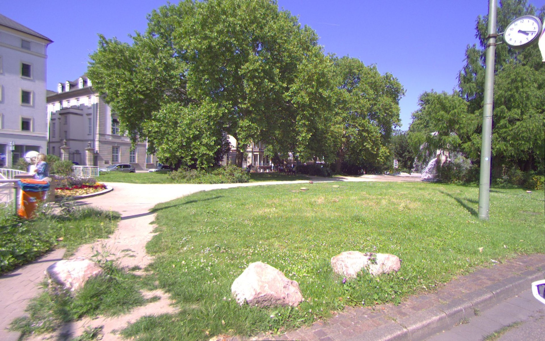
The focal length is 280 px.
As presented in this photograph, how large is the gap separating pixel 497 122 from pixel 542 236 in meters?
19.6

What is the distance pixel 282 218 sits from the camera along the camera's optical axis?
614cm

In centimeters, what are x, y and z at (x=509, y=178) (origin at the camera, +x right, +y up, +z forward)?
(2044, -48, 2428)

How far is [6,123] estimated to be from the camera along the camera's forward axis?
38.1 metres

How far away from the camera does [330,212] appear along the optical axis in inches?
264

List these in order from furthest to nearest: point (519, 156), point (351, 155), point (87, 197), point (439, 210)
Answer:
point (351, 155) → point (519, 156) → point (87, 197) → point (439, 210)

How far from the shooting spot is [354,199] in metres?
8.91

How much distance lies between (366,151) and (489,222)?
134 ft

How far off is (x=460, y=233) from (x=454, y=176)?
2540 cm

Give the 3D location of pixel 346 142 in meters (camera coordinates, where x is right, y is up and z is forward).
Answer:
(13.52, 5.38, 52.38)

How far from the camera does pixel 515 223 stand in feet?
23.5

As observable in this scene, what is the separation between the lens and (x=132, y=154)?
5411 centimetres

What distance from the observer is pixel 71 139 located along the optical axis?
163 feet

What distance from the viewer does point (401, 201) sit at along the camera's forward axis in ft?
26.6

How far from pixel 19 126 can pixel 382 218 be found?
5092cm

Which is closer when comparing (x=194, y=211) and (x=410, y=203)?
(x=194, y=211)

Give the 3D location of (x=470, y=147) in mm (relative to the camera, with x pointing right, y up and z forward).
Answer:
(16441, 2021, 23482)

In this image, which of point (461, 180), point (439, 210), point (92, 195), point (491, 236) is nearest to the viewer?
point (491, 236)

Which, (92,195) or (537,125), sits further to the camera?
(537,125)

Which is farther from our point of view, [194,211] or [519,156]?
[519,156]

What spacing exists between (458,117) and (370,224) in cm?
2279

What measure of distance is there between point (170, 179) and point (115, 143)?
120 feet

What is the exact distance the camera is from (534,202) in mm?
11030
